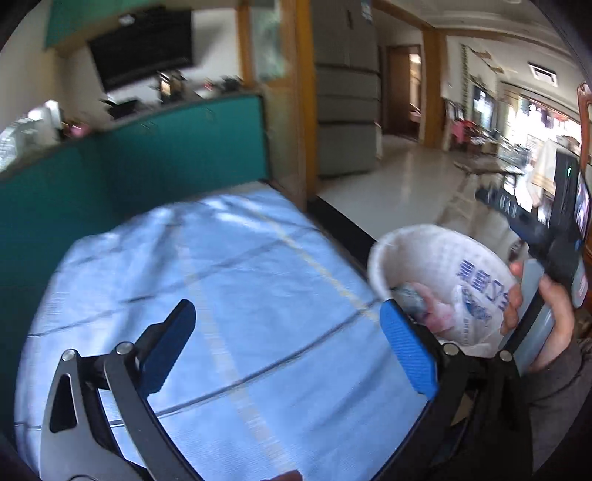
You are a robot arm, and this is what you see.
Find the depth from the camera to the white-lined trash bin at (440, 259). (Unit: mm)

383 mm.

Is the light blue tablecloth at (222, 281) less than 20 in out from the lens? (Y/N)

Y.

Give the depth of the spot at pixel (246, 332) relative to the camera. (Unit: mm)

218 mm.

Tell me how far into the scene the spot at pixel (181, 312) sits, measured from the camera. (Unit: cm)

9.2 cm.

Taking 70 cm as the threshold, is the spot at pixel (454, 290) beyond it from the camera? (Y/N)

N.

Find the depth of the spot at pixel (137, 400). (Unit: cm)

4.1 cm.

